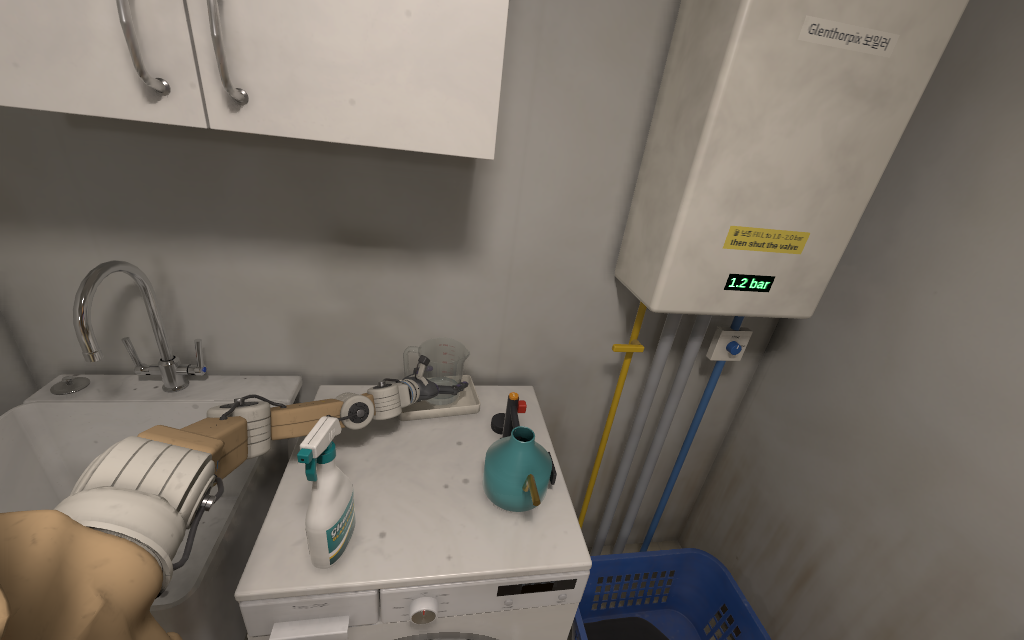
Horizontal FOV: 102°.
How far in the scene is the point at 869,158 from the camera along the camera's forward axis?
84.8 cm

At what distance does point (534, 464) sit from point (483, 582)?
0.221 m

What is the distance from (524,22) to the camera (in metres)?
0.847

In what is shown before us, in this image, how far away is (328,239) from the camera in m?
0.985

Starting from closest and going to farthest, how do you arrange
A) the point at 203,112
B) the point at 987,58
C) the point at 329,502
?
the point at 203,112 → the point at 329,502 → the point at 987,58

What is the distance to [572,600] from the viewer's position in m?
0.807

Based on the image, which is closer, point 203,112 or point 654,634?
point 203,112

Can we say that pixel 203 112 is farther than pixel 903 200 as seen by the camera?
No

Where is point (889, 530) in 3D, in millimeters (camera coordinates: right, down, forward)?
(901, 502, 988)

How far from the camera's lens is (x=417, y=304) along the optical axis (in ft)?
3.602

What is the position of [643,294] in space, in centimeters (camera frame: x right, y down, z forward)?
(31.0, -6.0, 97.6)

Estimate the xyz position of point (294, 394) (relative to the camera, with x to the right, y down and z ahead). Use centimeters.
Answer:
(-56.6, 19.4, 107.7)

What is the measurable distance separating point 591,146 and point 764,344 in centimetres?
89.1

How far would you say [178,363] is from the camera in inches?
39.79

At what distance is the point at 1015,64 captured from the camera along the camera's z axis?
0.799m

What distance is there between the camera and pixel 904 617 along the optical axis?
37.44 inches

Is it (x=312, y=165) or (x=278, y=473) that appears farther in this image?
(x=278, y=473)

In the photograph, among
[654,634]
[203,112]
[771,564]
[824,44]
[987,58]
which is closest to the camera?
[203,112]

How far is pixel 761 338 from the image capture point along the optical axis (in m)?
1.344

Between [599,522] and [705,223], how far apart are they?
4.237 feet

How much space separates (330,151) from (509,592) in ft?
3.149

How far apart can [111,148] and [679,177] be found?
115.3 centimetres

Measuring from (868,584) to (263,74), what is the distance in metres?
1.638
